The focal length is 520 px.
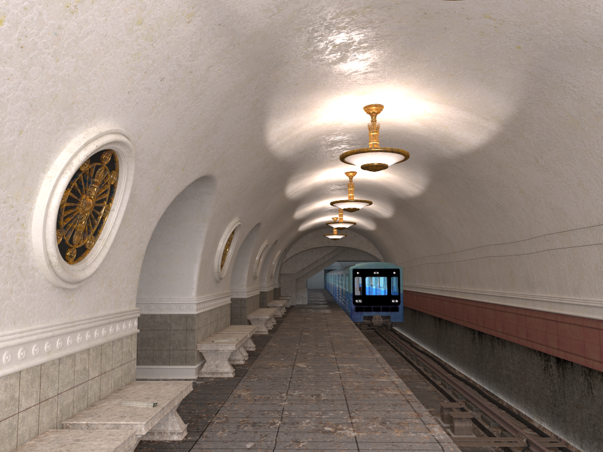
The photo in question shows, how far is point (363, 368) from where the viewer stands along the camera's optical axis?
8.82 meters

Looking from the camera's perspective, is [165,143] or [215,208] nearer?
[165,143]

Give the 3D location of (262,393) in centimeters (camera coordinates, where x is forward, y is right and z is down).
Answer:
(694, -52, 223)

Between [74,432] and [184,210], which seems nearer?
[74,432]

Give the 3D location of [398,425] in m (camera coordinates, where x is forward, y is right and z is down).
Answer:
(5.44, 1.01, 2.08)

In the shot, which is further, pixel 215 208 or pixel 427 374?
pixel 427 374

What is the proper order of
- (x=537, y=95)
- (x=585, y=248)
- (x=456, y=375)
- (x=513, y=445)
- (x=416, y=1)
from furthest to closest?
(x=456, y=375)
(x=513, y=445)
(x=585, y=248)
(x=537, y=95)
(x=416, y=1)

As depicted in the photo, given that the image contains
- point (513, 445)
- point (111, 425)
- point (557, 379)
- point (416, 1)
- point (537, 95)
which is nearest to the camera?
point (111, 425)

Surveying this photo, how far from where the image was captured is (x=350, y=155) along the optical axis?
7297 mm

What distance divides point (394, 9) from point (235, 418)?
450 cm

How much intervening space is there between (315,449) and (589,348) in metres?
4.54

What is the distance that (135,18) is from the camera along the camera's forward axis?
3195mm

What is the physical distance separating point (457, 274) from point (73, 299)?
11.2m

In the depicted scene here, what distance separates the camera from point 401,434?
514cm

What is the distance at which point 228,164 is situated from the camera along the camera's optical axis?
23.0 ft

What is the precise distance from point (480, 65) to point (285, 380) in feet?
16.6

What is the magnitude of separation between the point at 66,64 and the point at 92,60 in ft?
0.72

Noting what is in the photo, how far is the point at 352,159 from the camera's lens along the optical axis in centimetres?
745

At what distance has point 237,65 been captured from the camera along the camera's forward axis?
4.78 meters

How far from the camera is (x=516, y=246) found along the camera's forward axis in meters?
9.29

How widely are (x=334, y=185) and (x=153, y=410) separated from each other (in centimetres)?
1053

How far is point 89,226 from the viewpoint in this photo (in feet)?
13.1

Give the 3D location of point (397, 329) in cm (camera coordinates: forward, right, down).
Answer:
(2444, 448, 484)
